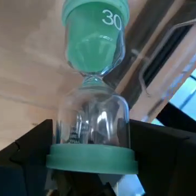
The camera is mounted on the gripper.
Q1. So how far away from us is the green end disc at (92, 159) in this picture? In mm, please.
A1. About 72 millimeters.

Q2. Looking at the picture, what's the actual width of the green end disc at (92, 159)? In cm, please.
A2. Close to 1.1 centimeters.

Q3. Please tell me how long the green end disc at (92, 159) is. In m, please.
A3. I'd say 0.040 meters.

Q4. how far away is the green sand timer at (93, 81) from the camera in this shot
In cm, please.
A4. I'd say 9.4 centimeters.

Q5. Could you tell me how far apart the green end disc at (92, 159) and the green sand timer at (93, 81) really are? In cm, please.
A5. The distance is about 4.0 centimeters.

